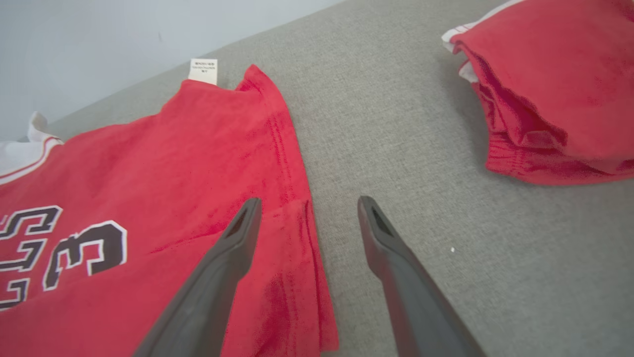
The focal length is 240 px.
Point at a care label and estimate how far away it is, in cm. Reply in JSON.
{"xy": [203, 67], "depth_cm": 23.9}
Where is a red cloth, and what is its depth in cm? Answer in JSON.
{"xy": [549, 51], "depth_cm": 14.2}
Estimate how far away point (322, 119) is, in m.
0.205
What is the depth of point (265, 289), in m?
0.145
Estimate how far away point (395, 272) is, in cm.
7.4
